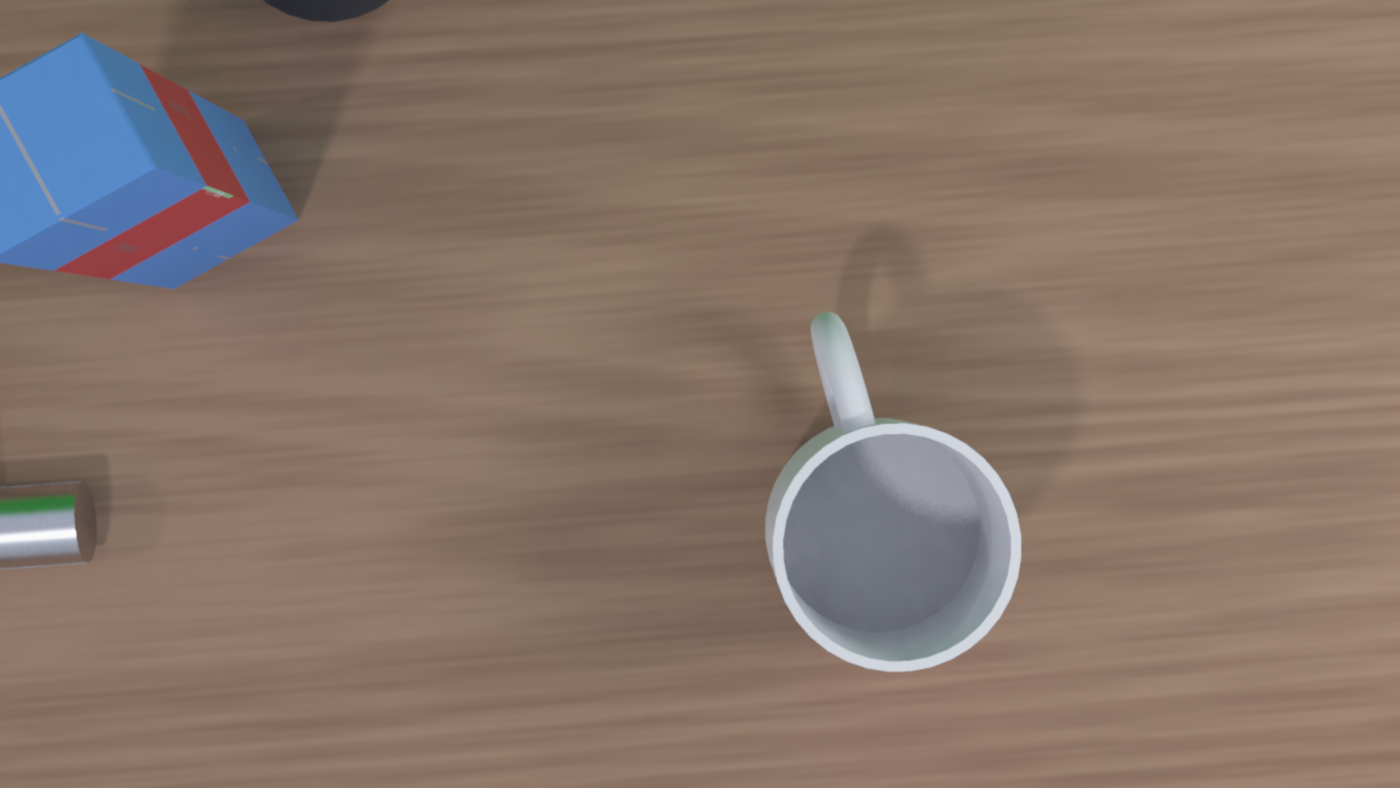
Determine whether the mug at column 888, row 530 is positioned at a distance of less than 110 cm from the camera.
yes
What's the distance to the box at column 125, row 172 from the camera position in centimeters? Round it. Just the number.
56
What is the direct line distance between the box at column 125, row 172 and the mug at column 888, row 530 in centimeters? Round it. Just the number.
30
Need depth of the spot at column 904, row 479 from the camera. Give it in centimeters. Round it. Just the number.
76
For this image, determine the depth of the spot at column 315, row 387. Give it in centimeters. Round it. Just the number.
77
